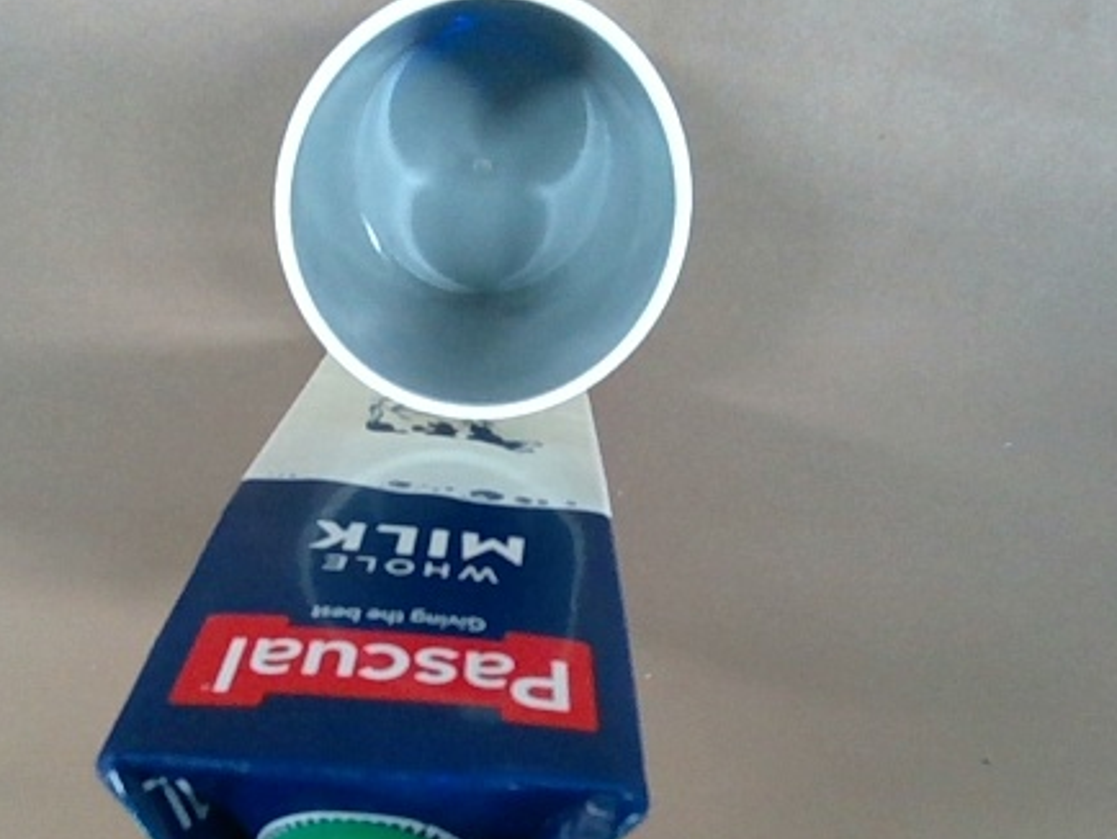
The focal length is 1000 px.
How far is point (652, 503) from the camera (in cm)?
32.6
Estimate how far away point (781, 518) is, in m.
0.326
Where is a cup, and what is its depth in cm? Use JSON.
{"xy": [485, 194], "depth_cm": 28.1}
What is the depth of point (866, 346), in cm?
30.0
